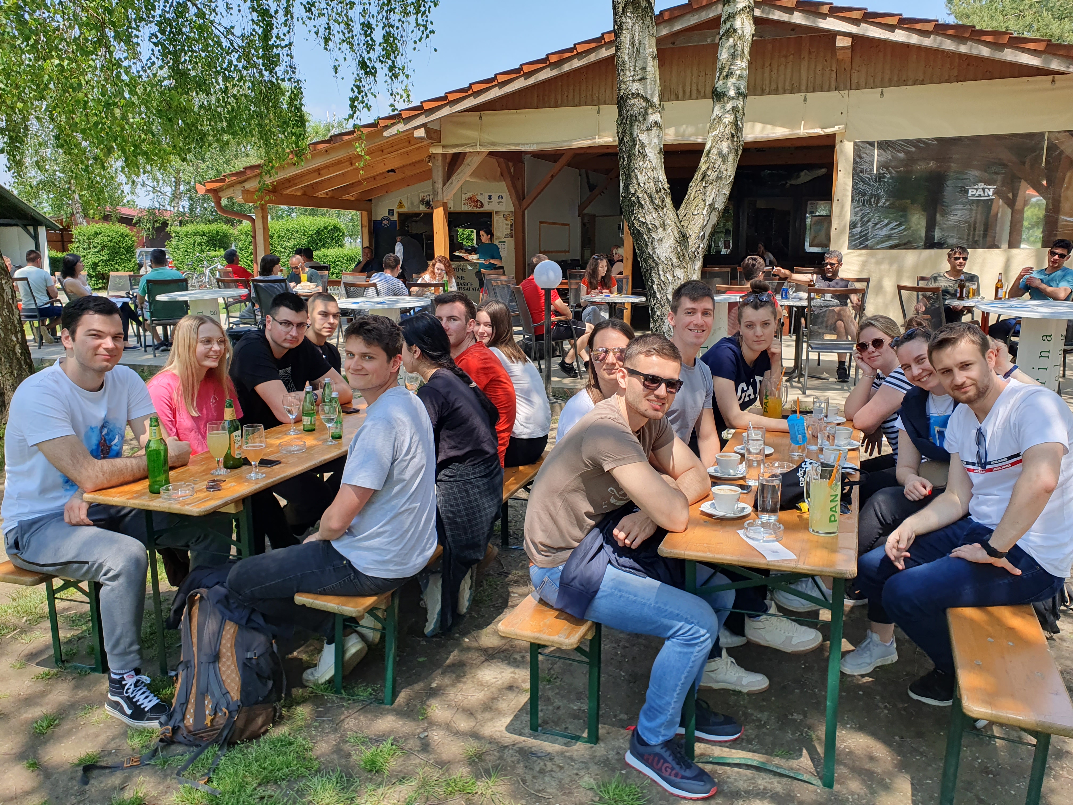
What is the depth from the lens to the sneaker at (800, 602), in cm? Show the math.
Edges: (773, 599), (830, 590)
Physical size across the view ≈ 22.1 cm
Size in pixels = √((830 - 773)² + (599 - 590)²) = 58 px
Focal length ≈ 810 px
Distance from the camera = focal length × physical size / size in pixels = 810 × 22.1 / 58 = 308.6 cm
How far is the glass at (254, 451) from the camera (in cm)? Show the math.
Edges: (254, 423), (254, 479)
Physical size across the view ≈ 21.0 cm
Size in pixels = 479 - 423 = 56 px
Distance from the camera = focal length × physical size / size in pixels = 810 × 21.0 / 56 = 303.8 cm
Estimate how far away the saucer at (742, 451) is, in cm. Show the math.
Edges: (733, 448), (773, 452)
Physical size across the view ≈ 16.1 cm
Size in pixels = √((773 - 733)² + (452 - 448)²) = 40 px
Distance from the camera = focal length × physical size / size in pixels = 810 × 16.1 / 40 = 326.0 cm
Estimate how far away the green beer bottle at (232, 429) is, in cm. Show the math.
Edges: (232, 399), (232, 469)
Physical size across the view ≈ 26.4 cm
Size in pixels = 469 - 399 = 70 px
Distance from the camera = focal length × physical size / size in pixels = 810 × 26.4 / 70 = 305.5 cm
